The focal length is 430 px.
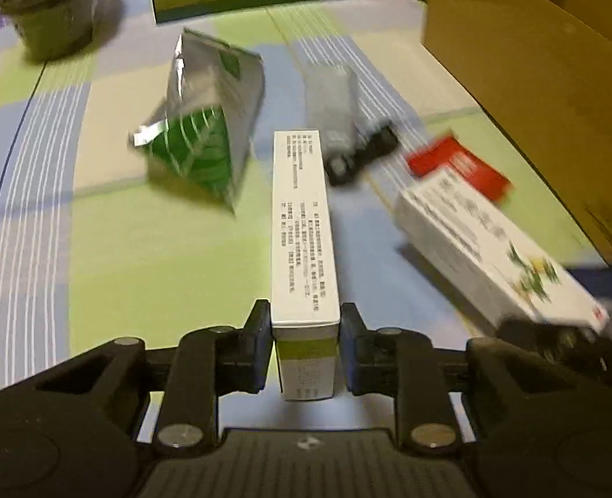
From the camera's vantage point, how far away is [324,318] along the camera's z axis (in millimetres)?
143

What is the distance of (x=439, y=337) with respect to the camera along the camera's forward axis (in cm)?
22.6

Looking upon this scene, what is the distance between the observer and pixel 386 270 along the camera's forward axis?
0.26 m

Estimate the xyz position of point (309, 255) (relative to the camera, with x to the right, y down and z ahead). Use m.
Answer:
(0.001, 0.002, 0.162)

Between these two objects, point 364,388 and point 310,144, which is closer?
point 364,388

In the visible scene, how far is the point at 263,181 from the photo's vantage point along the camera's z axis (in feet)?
0.99

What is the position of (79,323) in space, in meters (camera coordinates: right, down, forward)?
(-0.132, 0.046, 0.226)

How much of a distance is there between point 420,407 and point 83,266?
242 mm

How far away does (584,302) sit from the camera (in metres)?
0.18

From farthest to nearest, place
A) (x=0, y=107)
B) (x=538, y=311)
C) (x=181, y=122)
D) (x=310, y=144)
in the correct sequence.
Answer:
1. (x=0, y=107)
2. (x=181, y=122)
3. (x=310, y=144)
4. (x=538, y=311)

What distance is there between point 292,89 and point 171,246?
0.641 ft

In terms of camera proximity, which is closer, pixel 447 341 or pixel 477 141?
pixel 447 341

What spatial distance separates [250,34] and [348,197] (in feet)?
0.89

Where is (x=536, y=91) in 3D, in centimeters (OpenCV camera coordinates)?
(17.9, -11.7, 28.4)

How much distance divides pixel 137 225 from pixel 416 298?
0.602 feet

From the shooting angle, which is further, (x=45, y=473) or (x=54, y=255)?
(x=54, y=255)

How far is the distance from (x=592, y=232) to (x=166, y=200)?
30.5cm

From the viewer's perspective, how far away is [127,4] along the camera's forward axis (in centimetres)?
51.9

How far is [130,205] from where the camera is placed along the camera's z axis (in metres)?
0.28

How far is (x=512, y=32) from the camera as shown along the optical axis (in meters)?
0.29

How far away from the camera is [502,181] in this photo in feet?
0.92

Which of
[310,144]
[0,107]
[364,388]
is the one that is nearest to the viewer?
[364,388]
